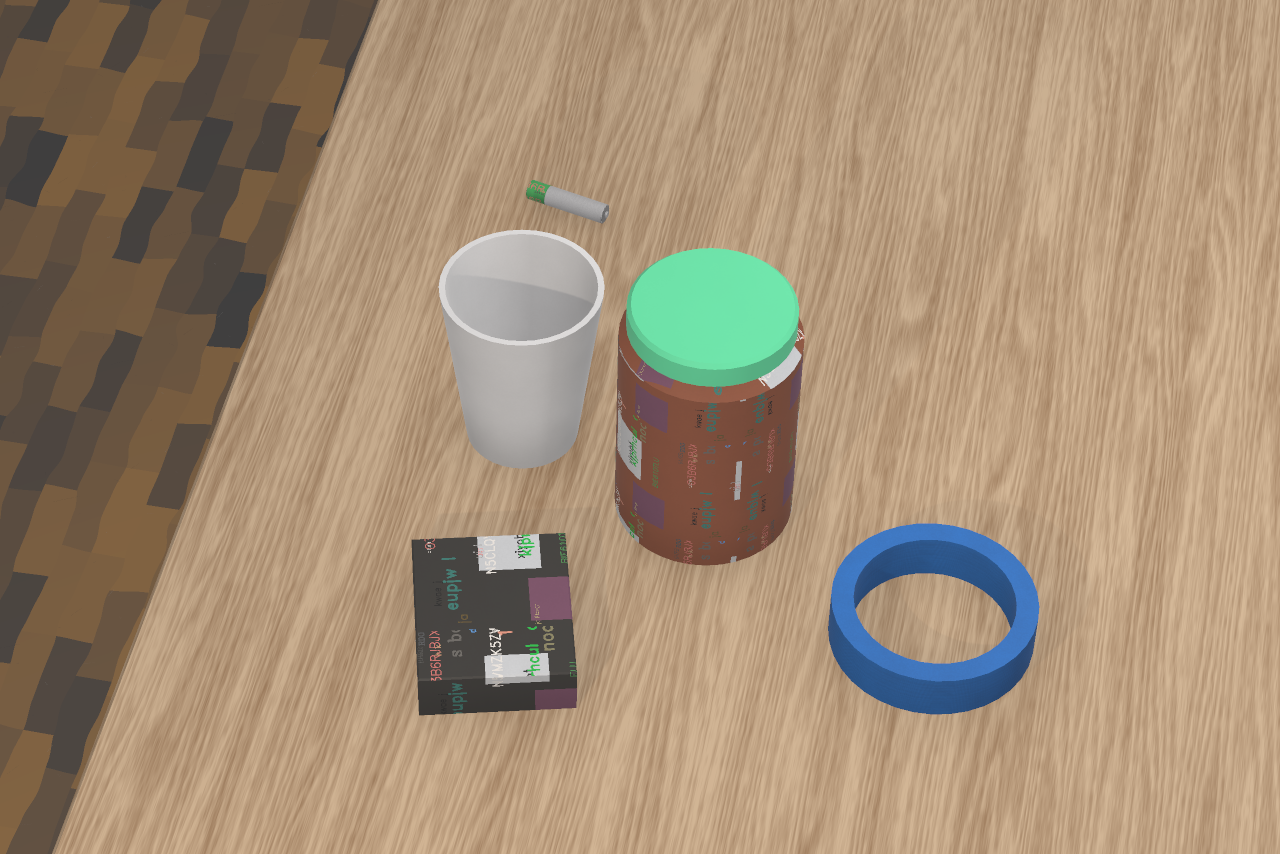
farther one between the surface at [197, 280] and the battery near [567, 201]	surface at [197, 280]
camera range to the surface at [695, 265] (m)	1.6
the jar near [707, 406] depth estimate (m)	1.6
